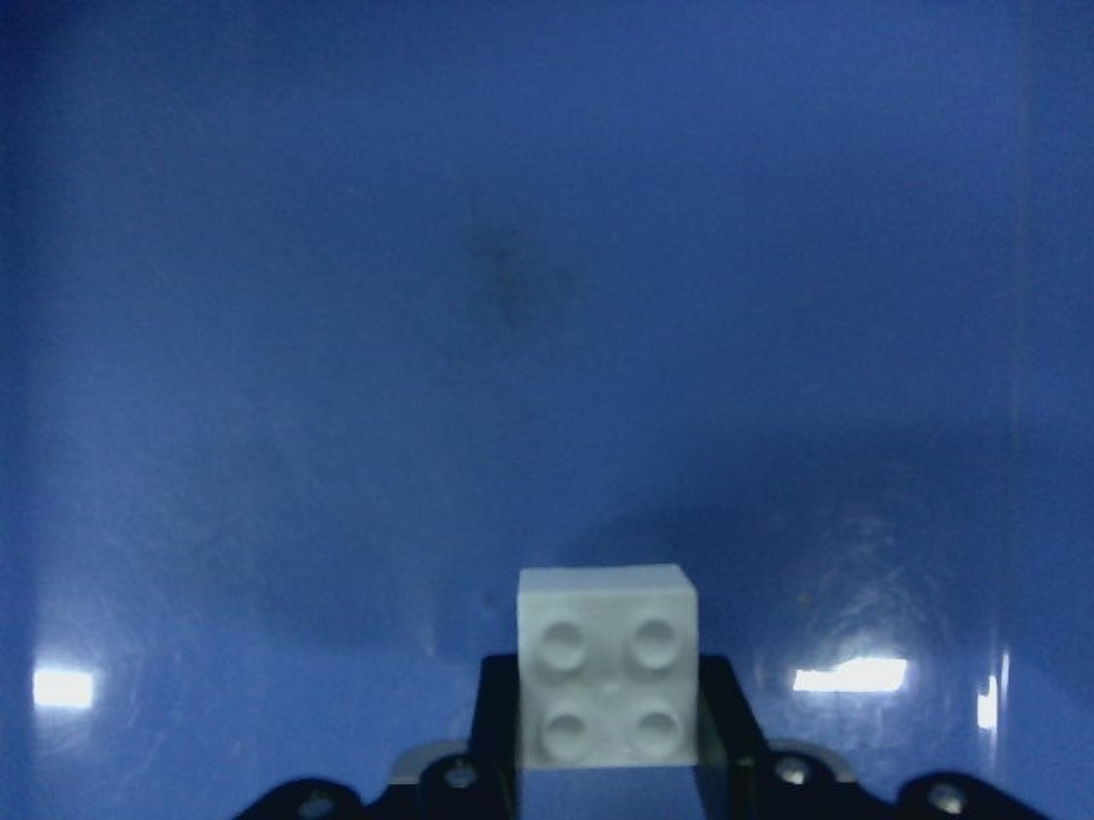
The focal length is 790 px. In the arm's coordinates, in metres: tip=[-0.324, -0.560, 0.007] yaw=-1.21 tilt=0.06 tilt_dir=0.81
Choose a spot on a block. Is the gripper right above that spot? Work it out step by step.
Block: at (605, 632)
Spot straight below the gripper: (612, 696)
Error right in the image ≈ -0.002 m
Error up in the image ≈ 0.018 m
Image right, in the arm's axes = (cos(yaw), sin(yaw)) = (cos(-1.21), sin(-1.21)) = (0.353, -0.936)
Image up, in the arm's axes = (-sin(yaw), cos(yaw)) = (0.936, 0.353)
Move = error right × image right + error up × image up = -0.002 × (0.353, -0.936) + 0.018 × (0.936, 0.353) = (0.016, 0.008) m
New position = tip + move = (-0.324, -0.560) + (0.016, 0.008) = (-0.308, -0.552) m
Distance to move = √(0.016² + 0.008²) = 0.018 m
Lined up (within 0.02 m)? 0.018 < 0.02, so yes
